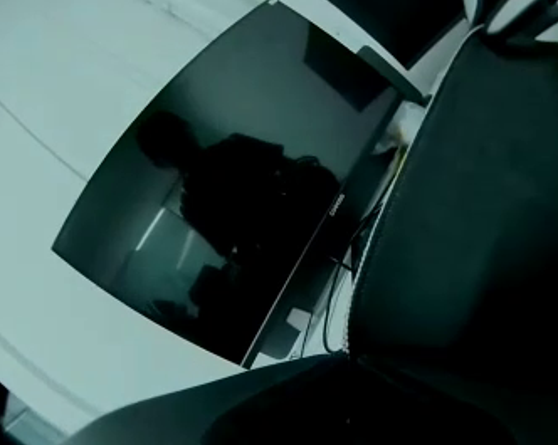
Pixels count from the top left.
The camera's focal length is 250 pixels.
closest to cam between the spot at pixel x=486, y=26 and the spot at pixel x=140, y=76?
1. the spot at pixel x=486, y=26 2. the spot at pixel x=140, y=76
1.
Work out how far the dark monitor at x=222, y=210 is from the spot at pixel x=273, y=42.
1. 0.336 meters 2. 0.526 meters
1.
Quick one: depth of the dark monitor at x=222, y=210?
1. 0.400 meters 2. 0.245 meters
1.
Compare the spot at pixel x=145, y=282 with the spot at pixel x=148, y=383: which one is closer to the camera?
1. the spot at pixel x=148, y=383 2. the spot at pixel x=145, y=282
2.
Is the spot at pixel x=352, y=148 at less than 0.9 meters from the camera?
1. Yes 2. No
1.
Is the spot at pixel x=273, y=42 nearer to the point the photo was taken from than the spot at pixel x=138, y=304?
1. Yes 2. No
2.
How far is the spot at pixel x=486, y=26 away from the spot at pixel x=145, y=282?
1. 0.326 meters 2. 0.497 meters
2.
